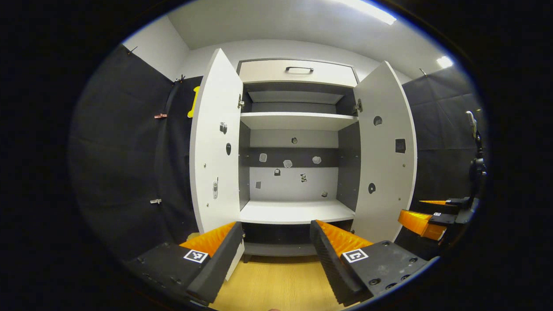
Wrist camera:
Compute the depth of the white shoe cabinet near (297, 74) in camera coordinates.
=> Approximately 46.5 centimetres
Compute the depth of the surface at (179, 143) in camera coordinates.
=> Approximately 76.3 centimetres
Compute the depth of the surface at (313, 77) in camera coordinates.
=> Approximately 46.4 centimetres
Compute the depth of the surface at (158, 117) in camera coordinates.
=> Approximately 72.5 centimetres
Compute the depth of the surface at (272, 164) in camera coordinates.
=> Approximately 62.4 centimetres
Compute the depth of the surface at (346, 217) in camera coordinates.
=> Approximately 44.1 centimetres
Range to the surface at (256, 183)?
=> Approximately 61.8 centimetres
Tell me the distance between the camera and the surface at (338, 78).
=> Approximately 46.3 centimetres
